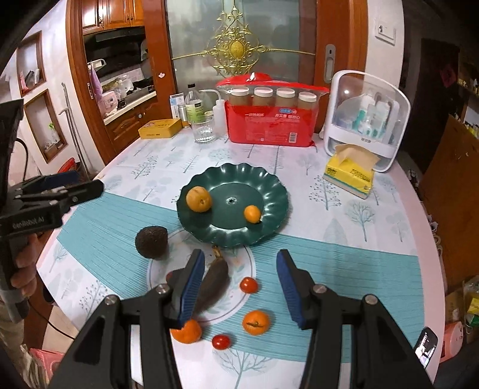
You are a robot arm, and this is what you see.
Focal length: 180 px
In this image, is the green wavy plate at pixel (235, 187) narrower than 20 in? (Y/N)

Y

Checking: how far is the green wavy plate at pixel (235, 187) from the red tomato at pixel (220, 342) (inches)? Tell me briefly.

Around 13.2 in.

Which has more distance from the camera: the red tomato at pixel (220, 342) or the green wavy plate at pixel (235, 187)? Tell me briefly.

Farther: the green wavy plate

